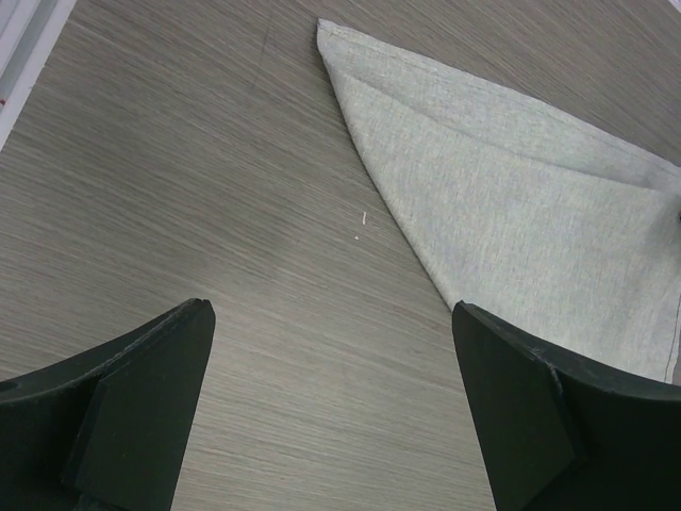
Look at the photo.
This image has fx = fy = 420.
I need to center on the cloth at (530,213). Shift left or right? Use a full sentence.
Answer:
The cloth lies to the gripper's right.
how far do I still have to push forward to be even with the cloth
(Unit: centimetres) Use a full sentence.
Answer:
Depth-wise, along the approach, the cloth lies in front of the fingers by 21.0 cm.
